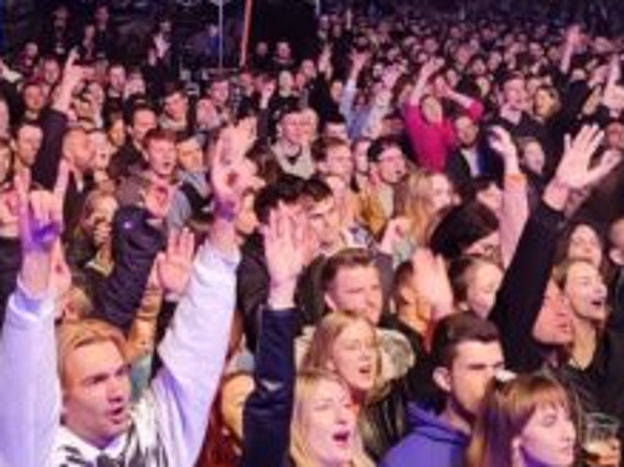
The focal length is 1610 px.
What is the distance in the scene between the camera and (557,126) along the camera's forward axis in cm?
1231

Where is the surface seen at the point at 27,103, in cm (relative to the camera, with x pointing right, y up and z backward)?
(-230, 104, -1285)

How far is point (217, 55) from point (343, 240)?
13.6 meters

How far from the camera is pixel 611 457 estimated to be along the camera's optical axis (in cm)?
508

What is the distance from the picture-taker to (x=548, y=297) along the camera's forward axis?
18.3 feet

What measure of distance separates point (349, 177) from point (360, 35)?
48.4 feet

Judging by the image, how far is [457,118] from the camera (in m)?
12.5

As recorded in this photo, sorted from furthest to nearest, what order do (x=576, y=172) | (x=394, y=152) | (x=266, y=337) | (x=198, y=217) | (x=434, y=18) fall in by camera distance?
(x=434, y=18) > (x=394, y=152) > (x=198, y=217) > (x=576, y=172) > (x=266, y=337)

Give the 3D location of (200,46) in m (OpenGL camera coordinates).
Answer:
(-1.48, 2.49, -21.41)

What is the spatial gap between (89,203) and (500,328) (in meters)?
2.73

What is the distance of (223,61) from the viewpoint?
2067 centimetres

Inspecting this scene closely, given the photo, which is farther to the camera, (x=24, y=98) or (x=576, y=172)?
(x=24, y=98)

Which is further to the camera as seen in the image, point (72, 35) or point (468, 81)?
point (72, 35)

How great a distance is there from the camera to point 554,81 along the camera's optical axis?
16221 millimetres

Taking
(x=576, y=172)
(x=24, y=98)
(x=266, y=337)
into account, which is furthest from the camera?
(x=24, y=98)

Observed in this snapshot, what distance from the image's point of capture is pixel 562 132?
39.7ft

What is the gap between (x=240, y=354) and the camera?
554cm

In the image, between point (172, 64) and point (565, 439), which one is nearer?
point (565, 439)

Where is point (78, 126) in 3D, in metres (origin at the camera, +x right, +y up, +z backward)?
(-1.44, 0.66, -9.85)

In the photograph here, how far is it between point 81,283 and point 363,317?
1.70 meters

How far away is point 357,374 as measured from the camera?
450cm

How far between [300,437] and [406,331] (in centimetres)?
182

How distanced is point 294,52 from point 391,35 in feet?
7.59
